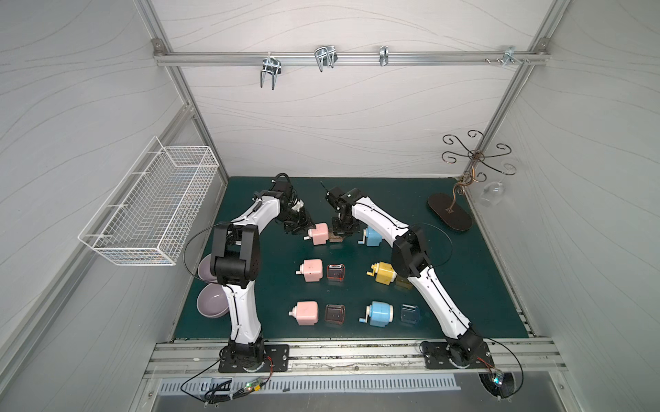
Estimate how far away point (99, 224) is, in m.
0.584
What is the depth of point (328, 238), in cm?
97.9
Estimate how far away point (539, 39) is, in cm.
78.4
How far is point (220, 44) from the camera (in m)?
0.811
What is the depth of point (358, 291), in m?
0.887
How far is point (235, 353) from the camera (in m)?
0.656
